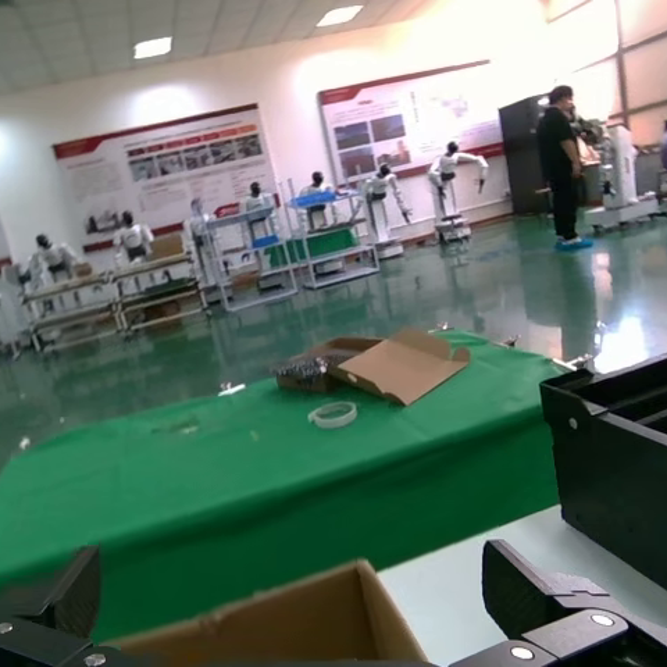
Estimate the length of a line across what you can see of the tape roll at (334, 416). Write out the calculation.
Real span ≈ 9.2 cm
Edges: (310, 421), (357, 411)
Apparent span = √((357 - 310)² + (421 - 411)²) = 48 px
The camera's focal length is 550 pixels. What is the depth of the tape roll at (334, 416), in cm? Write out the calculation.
Depth = focal length × real span / apparent span = 550 × 9.2 / 48 = 105.4 cm
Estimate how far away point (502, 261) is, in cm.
564.4
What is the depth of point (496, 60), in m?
7.773
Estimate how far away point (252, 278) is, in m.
7.034
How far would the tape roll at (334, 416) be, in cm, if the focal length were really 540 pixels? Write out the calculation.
Depth = focal length × real span / apparent span = 540 × 9.2 / 48 = 103.5 cm
